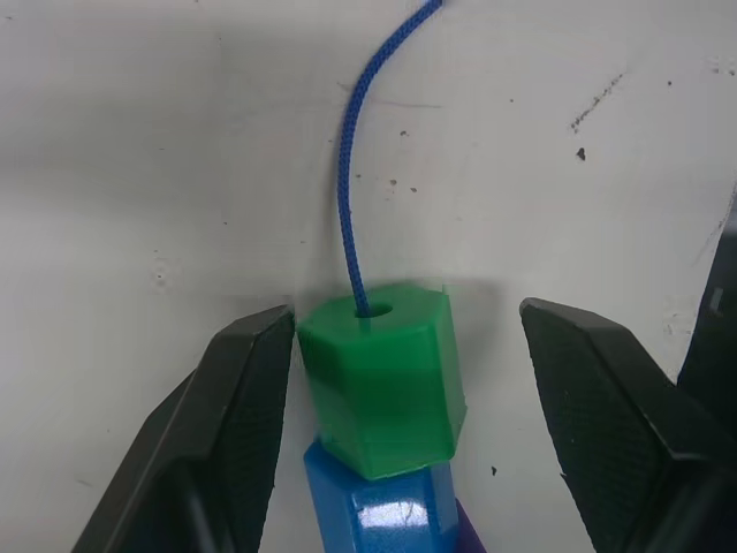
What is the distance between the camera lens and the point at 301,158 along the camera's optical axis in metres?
0.099

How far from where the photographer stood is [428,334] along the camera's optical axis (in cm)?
8.1

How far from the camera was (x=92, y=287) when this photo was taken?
0.101 m

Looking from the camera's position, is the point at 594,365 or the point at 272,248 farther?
the point at 272,248

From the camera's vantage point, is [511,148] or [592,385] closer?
[592,385]

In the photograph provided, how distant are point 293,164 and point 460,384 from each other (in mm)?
60

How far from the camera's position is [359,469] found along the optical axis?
0.088 metres

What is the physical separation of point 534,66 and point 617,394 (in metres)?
0.073

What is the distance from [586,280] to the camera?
0.111 meters

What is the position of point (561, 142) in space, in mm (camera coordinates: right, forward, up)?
(44, 104, 31)

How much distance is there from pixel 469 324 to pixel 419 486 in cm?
3.8

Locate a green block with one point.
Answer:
[384,386]

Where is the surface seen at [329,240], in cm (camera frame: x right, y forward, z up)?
(-0.9, 10.4, 0.8)

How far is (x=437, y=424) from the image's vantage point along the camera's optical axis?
0.085 meters

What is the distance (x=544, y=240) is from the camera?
0.108 m

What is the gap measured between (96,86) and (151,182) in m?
0.021

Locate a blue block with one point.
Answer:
(374, 512)

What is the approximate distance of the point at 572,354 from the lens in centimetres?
7.5
